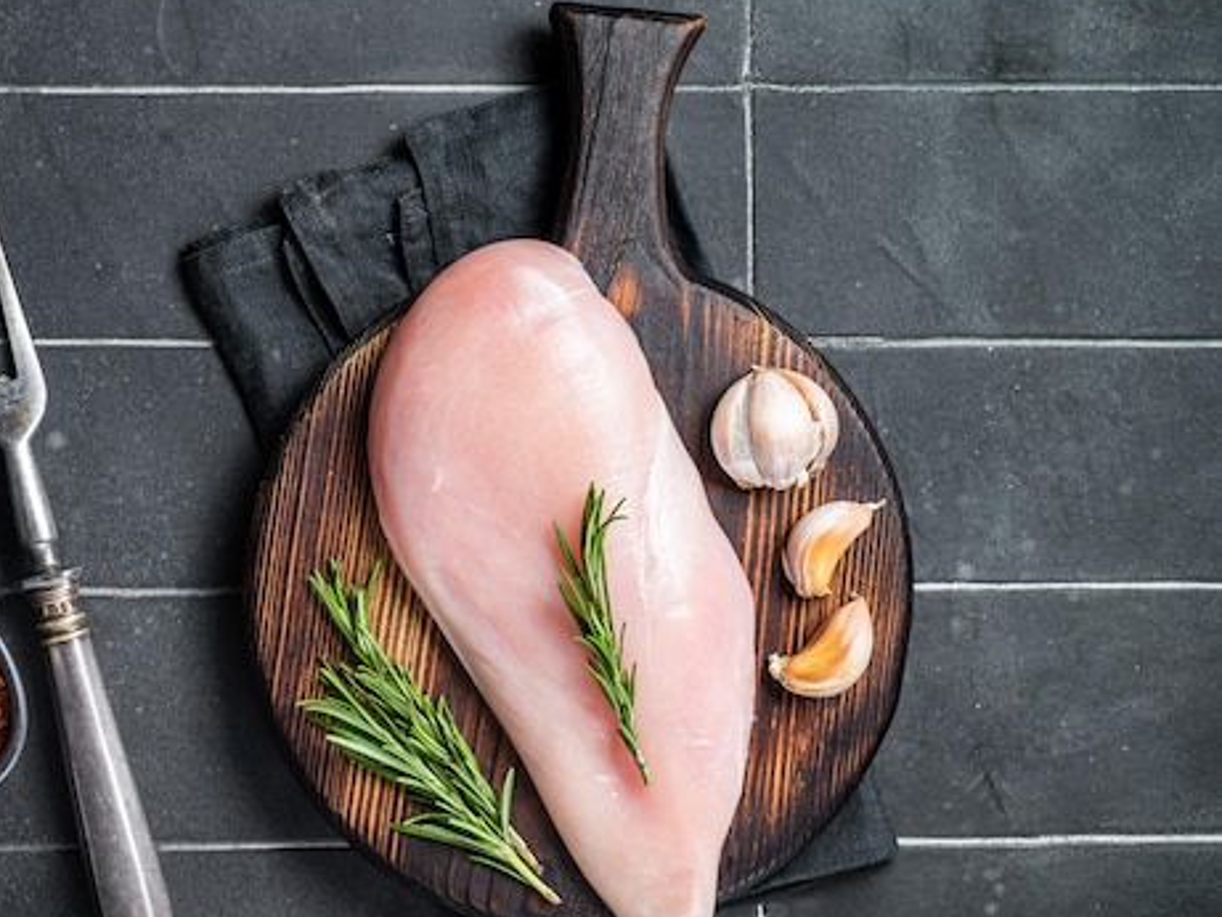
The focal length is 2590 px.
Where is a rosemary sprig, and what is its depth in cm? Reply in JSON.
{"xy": [414, 743], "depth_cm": 78.9}
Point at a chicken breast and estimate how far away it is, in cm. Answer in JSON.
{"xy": [497, 565], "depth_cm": 78.7}
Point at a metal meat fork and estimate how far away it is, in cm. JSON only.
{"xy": [56, 608], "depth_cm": 81.1}
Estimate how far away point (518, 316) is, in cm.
78.8
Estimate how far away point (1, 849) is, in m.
0.844
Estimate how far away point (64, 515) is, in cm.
84.5
